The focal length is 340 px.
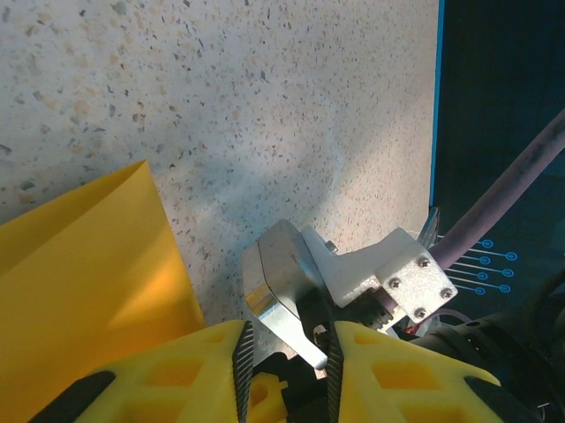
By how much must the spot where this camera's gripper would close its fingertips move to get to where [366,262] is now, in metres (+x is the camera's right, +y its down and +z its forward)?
(0.023, -0.019, 0.006)

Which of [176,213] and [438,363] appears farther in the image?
[176,213]

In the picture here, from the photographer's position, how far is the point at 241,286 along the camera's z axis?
0.171 metres

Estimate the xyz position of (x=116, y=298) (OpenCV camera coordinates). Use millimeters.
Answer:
(-52, 28, 108)

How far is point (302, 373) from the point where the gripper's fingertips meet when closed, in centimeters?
6.8

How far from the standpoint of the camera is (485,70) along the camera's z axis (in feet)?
1.639

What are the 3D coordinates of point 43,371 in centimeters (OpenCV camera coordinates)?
(-6.6, 4.4, 9.4)

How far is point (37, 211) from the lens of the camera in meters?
0.086

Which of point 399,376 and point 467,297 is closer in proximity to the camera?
point 399,376

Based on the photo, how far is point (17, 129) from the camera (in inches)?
3.35

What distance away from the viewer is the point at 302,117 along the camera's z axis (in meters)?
0.197

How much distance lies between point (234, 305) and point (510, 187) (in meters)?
0.126

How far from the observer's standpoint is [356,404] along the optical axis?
0.061 metres

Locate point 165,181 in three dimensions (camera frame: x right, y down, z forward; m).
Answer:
(-0.043, -0.011, 0.125)

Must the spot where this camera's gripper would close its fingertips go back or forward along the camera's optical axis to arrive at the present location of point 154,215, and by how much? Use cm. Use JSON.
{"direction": "forward", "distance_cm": 2.2}

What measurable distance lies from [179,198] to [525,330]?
151 millimetres

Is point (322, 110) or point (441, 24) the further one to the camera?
point (441, 24)

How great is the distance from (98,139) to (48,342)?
0.059m

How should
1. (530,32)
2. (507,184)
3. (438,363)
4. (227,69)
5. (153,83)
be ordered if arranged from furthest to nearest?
(530,32)
(227,69)
(153,83)
(507,184)
(438,363)

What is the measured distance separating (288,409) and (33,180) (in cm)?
12.5

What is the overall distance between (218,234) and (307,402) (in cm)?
8.0

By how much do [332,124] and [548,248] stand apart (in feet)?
1.773

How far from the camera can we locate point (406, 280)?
9.1cm

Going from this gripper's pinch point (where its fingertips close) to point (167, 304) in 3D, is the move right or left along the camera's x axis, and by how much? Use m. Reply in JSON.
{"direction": "left", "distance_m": 0.043}

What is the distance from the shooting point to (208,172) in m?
0.142

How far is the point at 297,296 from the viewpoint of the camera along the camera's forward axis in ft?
0.337

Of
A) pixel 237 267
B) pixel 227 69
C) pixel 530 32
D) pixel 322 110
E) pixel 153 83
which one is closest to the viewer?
pixel 153 83
